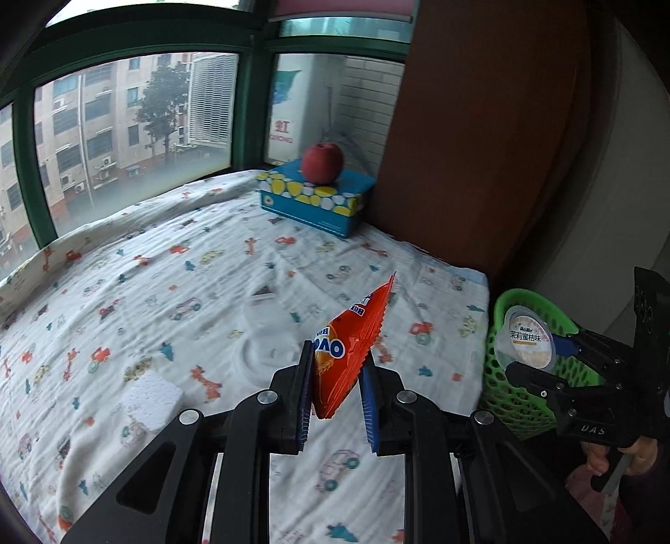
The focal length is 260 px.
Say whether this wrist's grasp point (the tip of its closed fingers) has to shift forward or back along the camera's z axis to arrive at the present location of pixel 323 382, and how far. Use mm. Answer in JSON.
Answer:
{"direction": "back", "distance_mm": 36}

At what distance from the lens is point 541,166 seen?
0.296m

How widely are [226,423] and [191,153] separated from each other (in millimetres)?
730

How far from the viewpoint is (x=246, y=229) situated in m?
0.487

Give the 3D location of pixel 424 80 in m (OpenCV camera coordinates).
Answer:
(0.155, -0.351, 0.321)

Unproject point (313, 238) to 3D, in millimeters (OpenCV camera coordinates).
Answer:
(-40, -89, 490)

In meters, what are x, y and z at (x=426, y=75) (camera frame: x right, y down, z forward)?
(0.159, -0.360, 0.312)

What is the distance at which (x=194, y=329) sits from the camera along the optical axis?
299 millimetres

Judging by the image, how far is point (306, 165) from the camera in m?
0.455

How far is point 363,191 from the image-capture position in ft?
1.572

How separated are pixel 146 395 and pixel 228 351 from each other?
0.118 metres

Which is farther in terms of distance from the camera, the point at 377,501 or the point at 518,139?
the point at 518,139

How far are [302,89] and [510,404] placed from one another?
3.491ft

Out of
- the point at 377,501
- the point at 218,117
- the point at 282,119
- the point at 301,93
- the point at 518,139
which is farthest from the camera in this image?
the point at 282,119

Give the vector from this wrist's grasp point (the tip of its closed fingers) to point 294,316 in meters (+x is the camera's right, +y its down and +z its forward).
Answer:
(-0.054, 0.008, 0.216)

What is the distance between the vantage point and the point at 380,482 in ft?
0.638

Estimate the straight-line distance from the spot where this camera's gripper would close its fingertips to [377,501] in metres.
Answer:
0.183

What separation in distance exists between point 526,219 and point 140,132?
2.725 ft

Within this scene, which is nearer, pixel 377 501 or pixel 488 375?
pixel 377 501

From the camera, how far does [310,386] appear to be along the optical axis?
8.9 cm

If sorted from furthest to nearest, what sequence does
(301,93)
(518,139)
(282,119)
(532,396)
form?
(282,119), (301,93), (518,139), (532,396)

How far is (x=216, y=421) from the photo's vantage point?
0.067 metres

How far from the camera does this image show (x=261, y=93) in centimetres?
57.9

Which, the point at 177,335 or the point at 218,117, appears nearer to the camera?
the point at 177,335

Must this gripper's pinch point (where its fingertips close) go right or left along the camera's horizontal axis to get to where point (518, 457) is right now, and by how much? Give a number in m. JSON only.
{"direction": "right", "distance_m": 0.050}

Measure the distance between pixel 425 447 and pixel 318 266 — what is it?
0.387m

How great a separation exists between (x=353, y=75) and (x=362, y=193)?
35.15 inches
